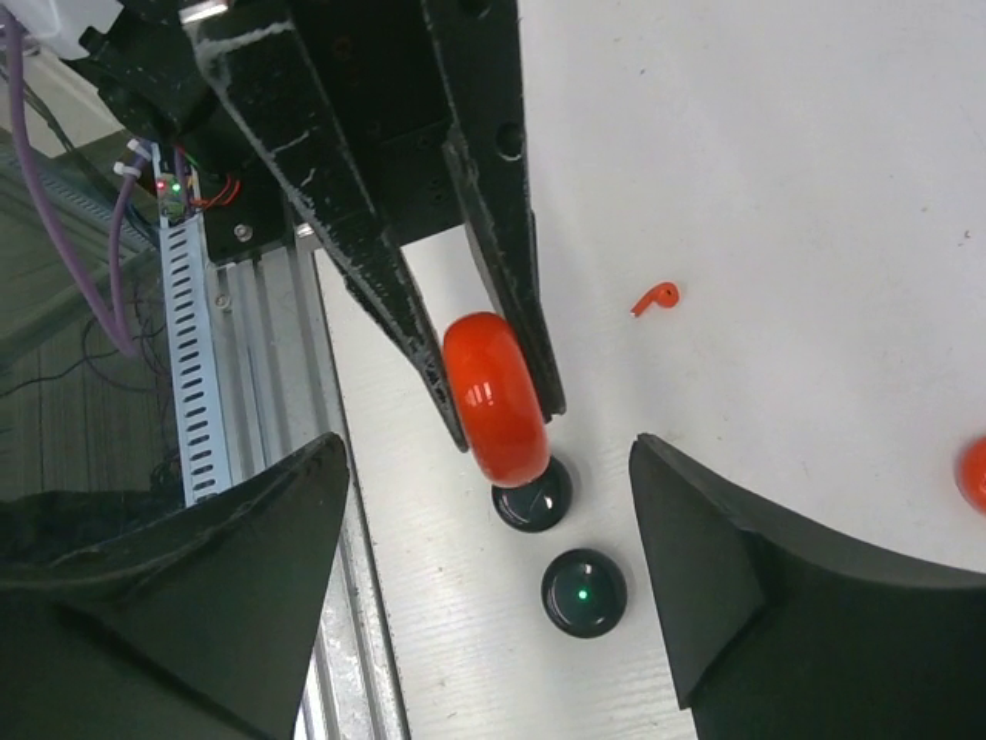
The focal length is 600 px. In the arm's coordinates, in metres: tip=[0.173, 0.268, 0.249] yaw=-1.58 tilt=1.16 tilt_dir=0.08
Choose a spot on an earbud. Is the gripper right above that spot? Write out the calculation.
Earbud: at (657, 296)
Where the gripper would land: (494, 449)
Offset right in the picture ~ 0.062 m
Offset up in the picture ~ 0.127 m
Picture right, in the arm's axes = (cos(yaw), sin(yaw)) = (cos(-1.58), sin(-1.58)) = (-0.009, -1.000)
Picture up, in the arm's axes = (-sin(yaw), cos(yaw)) = (1.000, -0.009)
Move = offset right * picture right + offset up * picture up = 0.062 * (-0.009, -1.000) + 0.127 * (1.000, -0.009) = (0.126, -0.063) m
Target = tip + move = (0.173, 0.268) + (0.126, -0.063) = (0.299, 0.205) m
Distance to move = sqrt(0.126**2 + (-0.063)**2) = 0.141 m
Lined up (within 0.02 m)? 0.141 >= 0.02, so no
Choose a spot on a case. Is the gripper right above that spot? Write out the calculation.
Case: at (496, 396)
Where the gripper would land: (494, 449)
Offset right in the picture ~ 0.002 m
Offset up in the picture ~ 0.012 m
Picture right, in the arm's axes = (cos(yaw), sin(yaw)) = (cos(-1.58), sin(-1.58)) = (-0.009, -1.000)
Picture up, in the arm's axes = (-sin(yaw), cos(yaw)) = (1.000, -0.009)
Move = offset right * picture right + offset up * picture up = 0.002 * (-0.009, -1.000) + 0.012 * (1.000, -0.009) = (0.012, -0.002) m
Target = tip + move = (0.173, 0.268) + (0.012, -0.002) = (0.185, 0.266) m
Distance to move = sqrt(0.012**2 + (-0.002)**2) = 0.012 m
Lined up (within 0.02 m)? 0.012 < 0.02, so yes
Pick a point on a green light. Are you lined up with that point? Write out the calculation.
Green light: at (584, 594)
Where the gripper would land: (494, 449)
Offset right in the picture ~ 0.009 m
Offset up in the picture ~ -0.052 m
Picture right, in the arm's axes = (cos(yaw), sin(yaw)) = (cos(-1.58), sin(-1.58)) = (-0.009, -1.000)
Picture up, in the arm's axes = (-sin(yaw), cos(yaw)) = (1.000, -0.009)
Move = offset right * picture right + offset up * picture up = 0.009 * (-0.009, -1.000) + (-0.052) * (1.000, -0.009) = (-0.052, -0.009) m
Target = tip + move = (0.173, 0.268) + (-0.052, -0.009) = (0.121, 0.259) m
Distance to move = sqrt((-0.052)**2 + (-0.009)**2) = 0.053 m
Lined up (within 0.02 m)? 0.053 >= 0.02, so no
